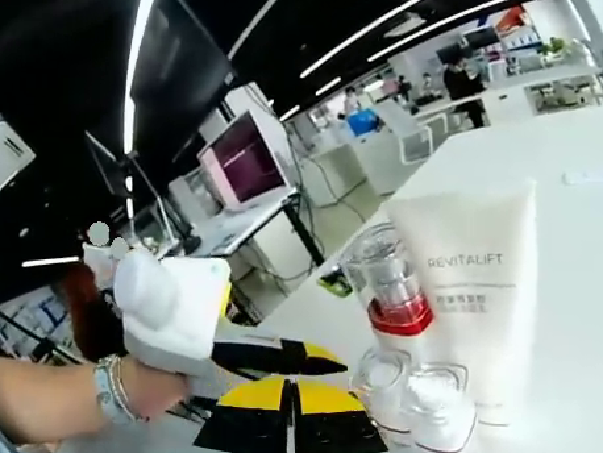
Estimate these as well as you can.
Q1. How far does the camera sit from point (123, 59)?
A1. 1.8 m

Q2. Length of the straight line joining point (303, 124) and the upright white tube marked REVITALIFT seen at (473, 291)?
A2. 4.8 m

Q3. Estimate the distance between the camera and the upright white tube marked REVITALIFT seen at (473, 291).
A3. 0.1 m

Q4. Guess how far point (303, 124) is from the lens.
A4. 4.6 m

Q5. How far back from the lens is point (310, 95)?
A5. 4.6 m

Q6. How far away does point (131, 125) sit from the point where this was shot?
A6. 2.4 m

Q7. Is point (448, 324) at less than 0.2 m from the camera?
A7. yes

